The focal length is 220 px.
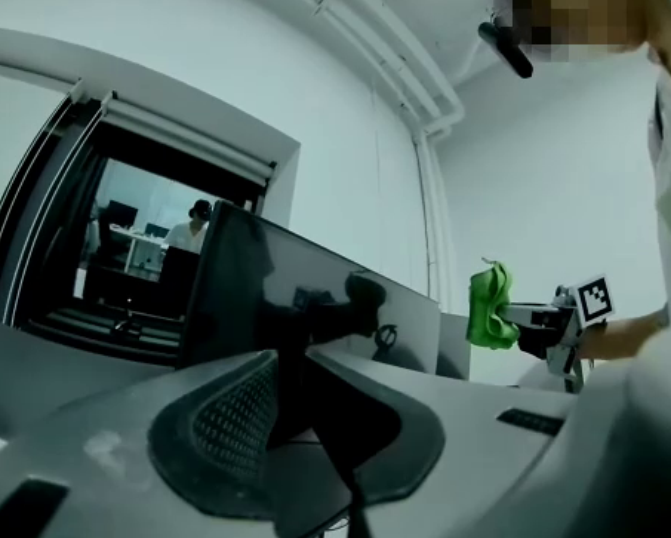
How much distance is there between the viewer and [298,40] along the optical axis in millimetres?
899

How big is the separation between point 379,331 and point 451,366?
90.2 cm

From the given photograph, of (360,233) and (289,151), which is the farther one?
(360,233)

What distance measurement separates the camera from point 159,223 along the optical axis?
2.774 ft

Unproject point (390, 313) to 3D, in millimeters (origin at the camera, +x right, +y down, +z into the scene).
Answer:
(81, 65, 334)

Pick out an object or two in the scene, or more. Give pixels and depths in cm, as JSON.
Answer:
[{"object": "cloth", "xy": [491, 307], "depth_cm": 35.1}, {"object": "monitor", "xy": [298, 286], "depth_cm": 18.8}]

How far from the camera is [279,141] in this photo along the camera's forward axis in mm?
745

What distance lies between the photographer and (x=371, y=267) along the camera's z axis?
99.7cm

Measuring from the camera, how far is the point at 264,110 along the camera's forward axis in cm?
66.6

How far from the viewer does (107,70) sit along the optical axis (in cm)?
30.0

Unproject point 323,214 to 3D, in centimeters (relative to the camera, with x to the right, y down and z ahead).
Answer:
(-4.0, -20.2, 81.3)

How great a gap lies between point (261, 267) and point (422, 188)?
1743 mm

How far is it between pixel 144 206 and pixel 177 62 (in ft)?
2.213

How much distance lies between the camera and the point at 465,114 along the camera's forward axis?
1733 mm

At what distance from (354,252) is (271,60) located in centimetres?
95.8

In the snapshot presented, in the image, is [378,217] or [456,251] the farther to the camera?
[456,251]

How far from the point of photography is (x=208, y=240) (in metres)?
0.127

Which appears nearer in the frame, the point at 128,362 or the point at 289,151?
the point at 128,362
